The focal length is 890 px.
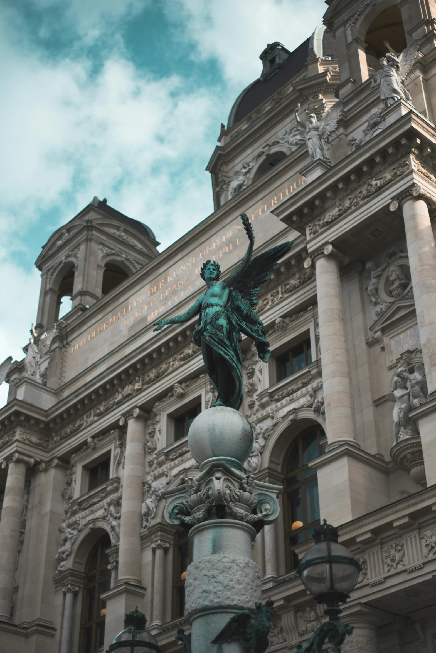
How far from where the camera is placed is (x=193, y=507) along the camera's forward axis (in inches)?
321

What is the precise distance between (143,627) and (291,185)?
16745 mm

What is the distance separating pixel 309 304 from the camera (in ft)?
71.9

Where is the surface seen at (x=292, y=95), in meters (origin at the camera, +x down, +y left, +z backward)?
(-8.71, -2.81, -33.50)

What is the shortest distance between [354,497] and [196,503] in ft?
28.8

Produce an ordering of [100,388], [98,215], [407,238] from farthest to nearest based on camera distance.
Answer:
[98,215] > [100,388] > [407,238]

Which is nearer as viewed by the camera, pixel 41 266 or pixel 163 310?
pixel 163 310

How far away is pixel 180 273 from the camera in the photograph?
27.5 m

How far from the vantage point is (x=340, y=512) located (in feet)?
53.2

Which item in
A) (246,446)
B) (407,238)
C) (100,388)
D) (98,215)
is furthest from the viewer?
(98,215)

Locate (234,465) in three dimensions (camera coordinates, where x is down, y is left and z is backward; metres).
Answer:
(1.30, -0.15, -8.27)

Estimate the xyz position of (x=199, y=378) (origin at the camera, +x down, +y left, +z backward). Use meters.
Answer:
(1.43, 0.51, -24.41)

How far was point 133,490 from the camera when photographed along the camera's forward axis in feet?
79.7

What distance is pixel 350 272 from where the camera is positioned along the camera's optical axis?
2089 centimetres

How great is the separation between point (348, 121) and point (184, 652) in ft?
56.6

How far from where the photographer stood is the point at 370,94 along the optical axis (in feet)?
71.9

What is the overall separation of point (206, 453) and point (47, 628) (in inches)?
735

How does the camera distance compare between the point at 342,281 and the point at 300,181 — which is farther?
the point at 300,181

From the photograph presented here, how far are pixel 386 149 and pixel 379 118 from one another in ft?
5.76

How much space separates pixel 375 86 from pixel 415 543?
39.1 ft

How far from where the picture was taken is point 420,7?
23.2 metres

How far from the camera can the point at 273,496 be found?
27.4ft
